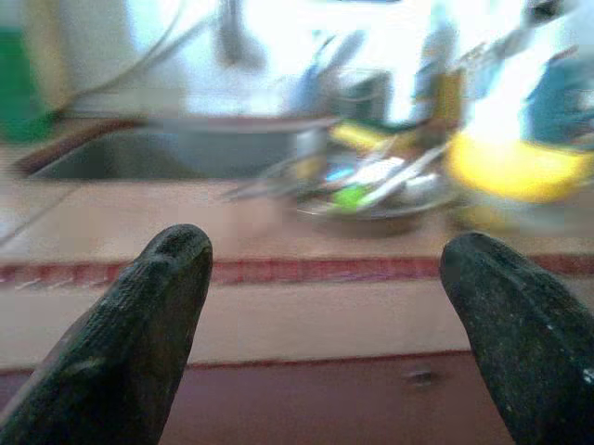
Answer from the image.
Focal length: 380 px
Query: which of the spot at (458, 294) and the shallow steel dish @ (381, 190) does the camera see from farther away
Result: The shallow steel dish @ (381, 190)
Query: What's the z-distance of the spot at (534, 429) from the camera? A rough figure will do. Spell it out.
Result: Seven centimetres
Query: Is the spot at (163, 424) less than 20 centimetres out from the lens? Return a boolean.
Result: True
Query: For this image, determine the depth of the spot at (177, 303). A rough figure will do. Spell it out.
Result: Eight centimetres
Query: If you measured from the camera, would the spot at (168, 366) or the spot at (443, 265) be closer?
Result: The spot at (168, 366)
